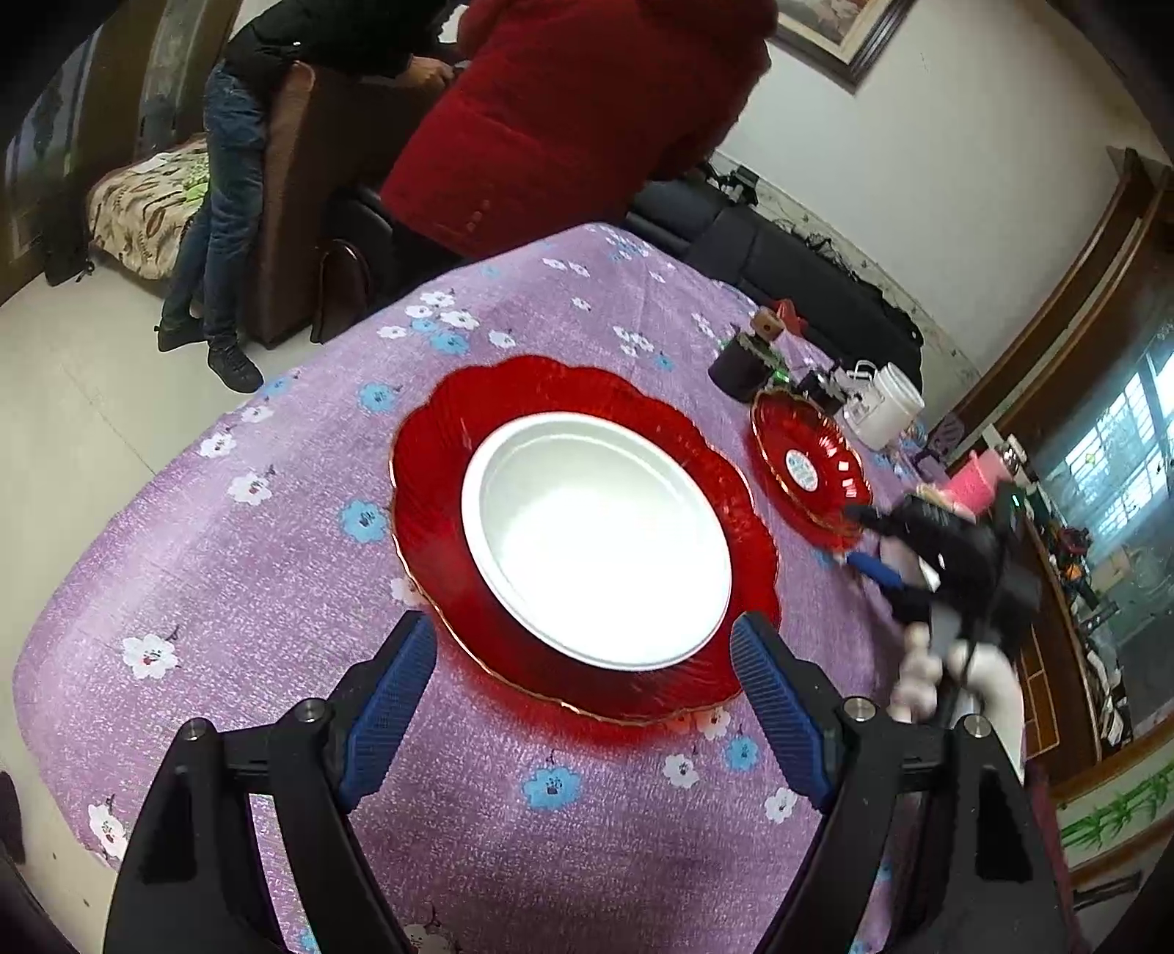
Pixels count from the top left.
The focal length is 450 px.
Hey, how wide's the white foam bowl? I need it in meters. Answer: About 0.130 m.
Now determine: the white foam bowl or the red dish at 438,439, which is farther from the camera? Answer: The white foam bowl.
